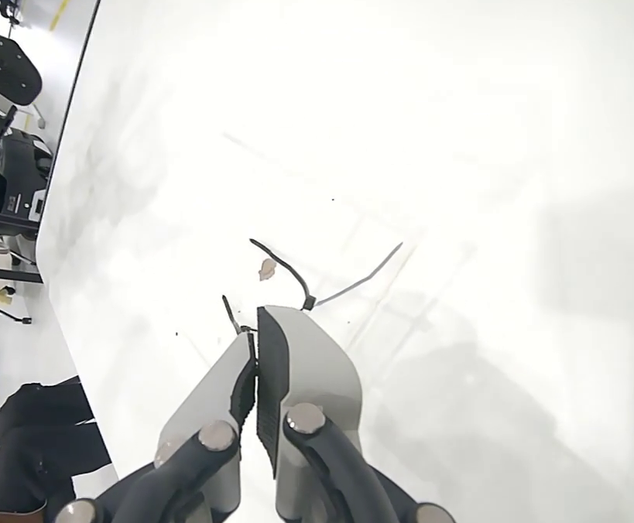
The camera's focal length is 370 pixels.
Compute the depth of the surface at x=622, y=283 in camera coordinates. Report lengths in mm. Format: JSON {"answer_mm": 119}
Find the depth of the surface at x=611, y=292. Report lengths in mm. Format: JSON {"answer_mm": 120}
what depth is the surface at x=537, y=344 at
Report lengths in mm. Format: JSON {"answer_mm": 129}
